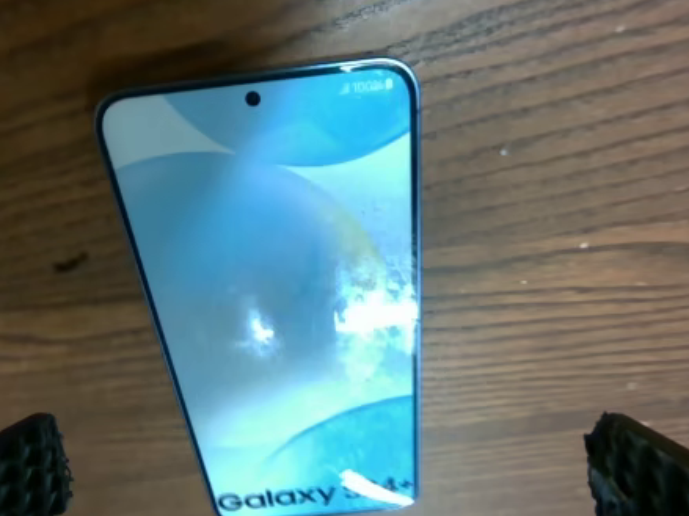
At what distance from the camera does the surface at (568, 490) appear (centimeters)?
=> roughly 20.9 cm
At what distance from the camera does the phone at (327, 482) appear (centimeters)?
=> roughly 17.8 cm
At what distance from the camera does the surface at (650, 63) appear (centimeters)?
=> roughly 12.9 cm
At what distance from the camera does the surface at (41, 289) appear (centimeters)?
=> roughly 13.9 cm
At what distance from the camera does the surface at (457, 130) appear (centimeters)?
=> roughly 13.1 cm
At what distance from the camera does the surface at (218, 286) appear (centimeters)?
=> roughly 13.6 cm
